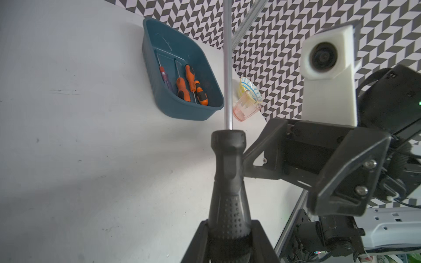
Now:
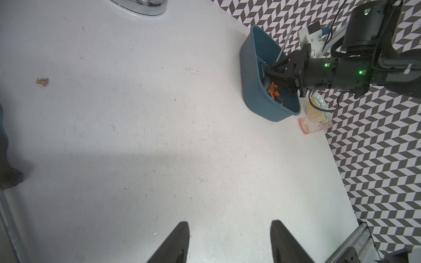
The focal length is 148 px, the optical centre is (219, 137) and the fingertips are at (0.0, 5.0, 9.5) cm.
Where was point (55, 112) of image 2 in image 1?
out of view
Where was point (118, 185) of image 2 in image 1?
out of view
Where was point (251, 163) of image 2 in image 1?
[181, 177]
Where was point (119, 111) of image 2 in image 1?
out of view
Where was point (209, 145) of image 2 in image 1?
[113, 181]
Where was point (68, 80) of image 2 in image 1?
out of view
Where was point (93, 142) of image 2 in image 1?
out of view
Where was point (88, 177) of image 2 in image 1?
out of view
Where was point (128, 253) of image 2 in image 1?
out of view
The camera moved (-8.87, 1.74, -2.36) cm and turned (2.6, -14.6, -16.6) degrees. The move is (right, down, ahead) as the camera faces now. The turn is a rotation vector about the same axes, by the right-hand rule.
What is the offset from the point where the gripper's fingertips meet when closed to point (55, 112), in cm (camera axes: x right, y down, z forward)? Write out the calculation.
In image 1: out of view, so can't triangulate
Estimated depth ≈ 16.2 cm
Right of the camera ≈ -18.1 cm
Down from the camera ≈ -2.7 cm
Offset = (right, down, depth) - fingertips = (-18.1, -2.7, 16.2) - (0.0, 5.0, 9.5) = (-18.1, -7.7, 6.7) cm
Between the fingers? no
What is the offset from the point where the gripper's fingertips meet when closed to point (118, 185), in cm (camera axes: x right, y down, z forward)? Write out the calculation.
In image 1: out of view, so can't triangulate
Estimated depth ≈ 17.1 cm
Right of the camera ≈ -11.9 cm
Down from the camera ≈ 5.2 cm
Offset = (right, down, depth) - fingertips = (-11.9, 5.2, 17.1) - (0.0, 5.0, 9.5) = (-11.9, 0.2, 7.6) cm
Between the fingers? no
